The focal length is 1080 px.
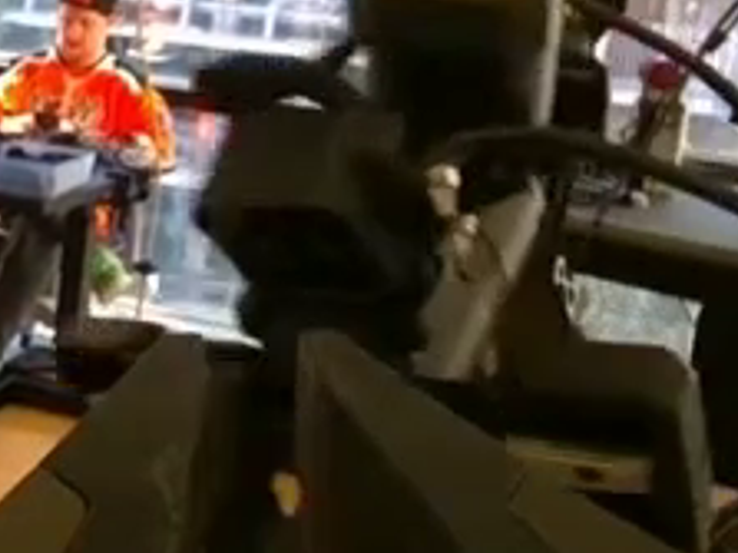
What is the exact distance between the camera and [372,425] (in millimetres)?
84

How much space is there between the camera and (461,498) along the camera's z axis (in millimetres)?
73

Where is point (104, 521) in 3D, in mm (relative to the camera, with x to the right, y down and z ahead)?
(-17, 15, 66)

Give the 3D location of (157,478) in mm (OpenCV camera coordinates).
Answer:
(-15, 14, 73)

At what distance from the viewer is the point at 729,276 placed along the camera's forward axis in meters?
1.411

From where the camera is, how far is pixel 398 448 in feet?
0.261

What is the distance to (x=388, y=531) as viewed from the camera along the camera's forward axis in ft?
0.255

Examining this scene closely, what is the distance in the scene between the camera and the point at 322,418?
9.3cm

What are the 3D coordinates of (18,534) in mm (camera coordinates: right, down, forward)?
(-21, 16, 64)

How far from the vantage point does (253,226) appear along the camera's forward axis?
0.281m

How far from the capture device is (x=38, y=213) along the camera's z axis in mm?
1961

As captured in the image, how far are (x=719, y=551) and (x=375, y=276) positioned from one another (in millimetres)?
663

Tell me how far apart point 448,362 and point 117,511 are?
242 millimetres

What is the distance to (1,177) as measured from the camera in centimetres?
194.6
